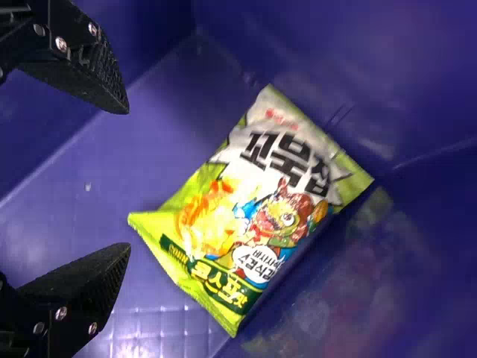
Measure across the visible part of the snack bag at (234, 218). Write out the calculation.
Actual span ≈ 23.2 cm
Opposite edges: (175, 282), (319, 129)
Span in the image = √((319 − 175)² + (282 − 129)²) = 210 px
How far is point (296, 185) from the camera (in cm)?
31.0
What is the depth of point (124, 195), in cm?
34.6
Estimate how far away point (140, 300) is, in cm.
32.4
